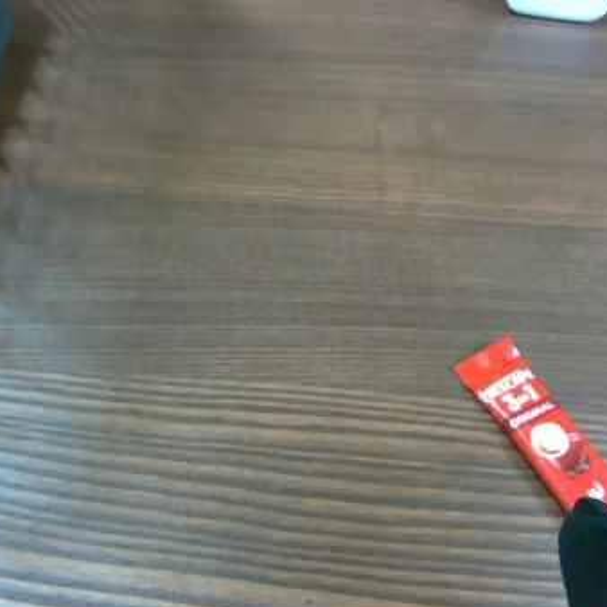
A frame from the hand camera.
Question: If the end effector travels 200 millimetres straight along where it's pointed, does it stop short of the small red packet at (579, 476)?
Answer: no

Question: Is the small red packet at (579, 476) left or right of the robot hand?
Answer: right

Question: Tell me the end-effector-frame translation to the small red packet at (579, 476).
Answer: 137 millimetres right, 104 millimetres down, 133 millimetres forward

